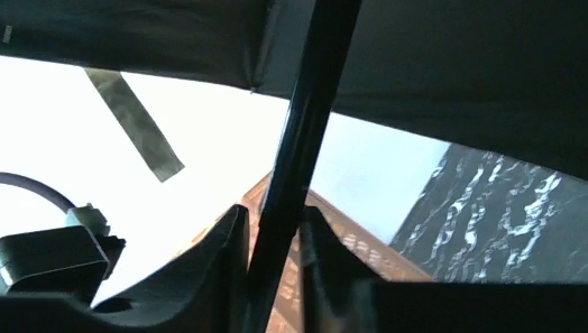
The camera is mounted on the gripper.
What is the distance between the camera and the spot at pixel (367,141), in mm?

That's 862 mm.

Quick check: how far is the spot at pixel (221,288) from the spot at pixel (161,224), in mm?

Looks like 712 mm.

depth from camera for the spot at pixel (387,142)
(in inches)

About 34.4 in from the camera.

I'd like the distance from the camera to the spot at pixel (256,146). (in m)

Roughly 0.805 m from the viewpoint.

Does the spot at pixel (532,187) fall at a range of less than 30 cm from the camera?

Nope

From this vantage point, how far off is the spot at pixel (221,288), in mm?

I'd estimate 83 mm.

